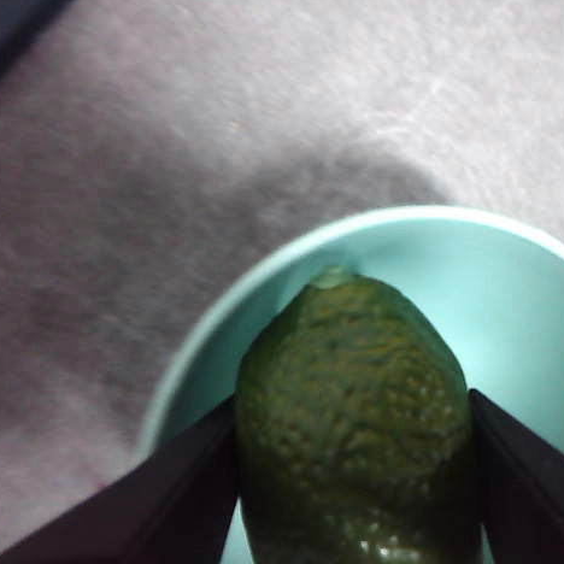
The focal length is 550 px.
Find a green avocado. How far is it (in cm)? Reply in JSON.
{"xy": [357, 462], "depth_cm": 8.5}
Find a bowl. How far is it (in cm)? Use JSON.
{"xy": [539, 332], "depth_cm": 15.5}
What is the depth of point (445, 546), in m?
0.088
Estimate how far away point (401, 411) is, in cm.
8.8
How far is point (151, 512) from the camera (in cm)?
7.7
